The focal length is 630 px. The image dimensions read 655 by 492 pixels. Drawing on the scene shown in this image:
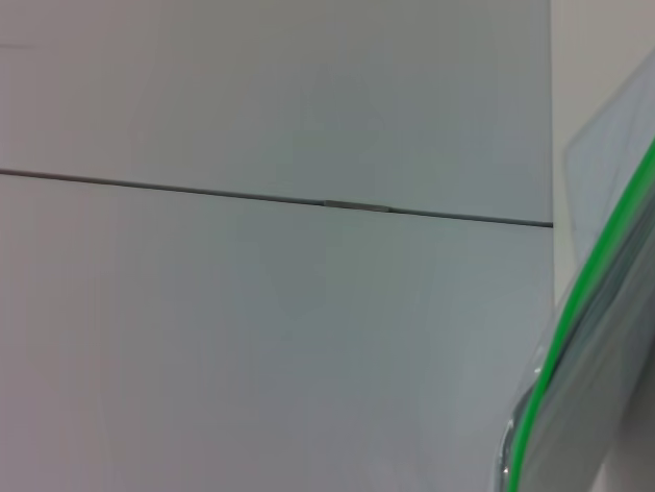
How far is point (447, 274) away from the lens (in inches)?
16.56

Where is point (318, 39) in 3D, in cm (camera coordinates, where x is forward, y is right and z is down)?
(43.2, -0.6, -14.0)

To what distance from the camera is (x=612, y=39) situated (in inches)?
15.12

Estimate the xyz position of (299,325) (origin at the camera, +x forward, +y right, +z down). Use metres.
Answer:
(0.404, -0.018, 0.051)

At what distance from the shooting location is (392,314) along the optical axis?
41.2 cm

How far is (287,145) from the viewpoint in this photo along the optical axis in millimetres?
419

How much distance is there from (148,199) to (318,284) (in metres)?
0.12

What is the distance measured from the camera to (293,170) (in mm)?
417

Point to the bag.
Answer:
[618,404]

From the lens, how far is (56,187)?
1.328 ft

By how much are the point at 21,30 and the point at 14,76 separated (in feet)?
0.10

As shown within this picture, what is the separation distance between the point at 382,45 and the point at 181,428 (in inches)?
11.07

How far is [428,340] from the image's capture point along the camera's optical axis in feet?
1.35

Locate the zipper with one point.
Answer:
(576,311)

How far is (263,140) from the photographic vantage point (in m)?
0.42

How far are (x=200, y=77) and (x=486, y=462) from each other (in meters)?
0.31
